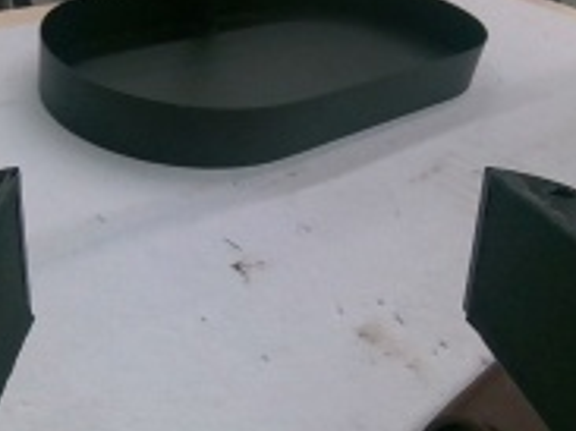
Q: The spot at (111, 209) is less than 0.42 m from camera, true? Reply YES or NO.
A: YES
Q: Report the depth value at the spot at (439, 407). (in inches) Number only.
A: 8.4
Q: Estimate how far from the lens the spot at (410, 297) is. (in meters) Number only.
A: 0.254
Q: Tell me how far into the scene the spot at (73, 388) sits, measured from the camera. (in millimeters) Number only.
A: 187
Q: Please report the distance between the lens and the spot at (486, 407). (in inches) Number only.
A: 6.8
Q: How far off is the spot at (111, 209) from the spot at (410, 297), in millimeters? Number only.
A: 117
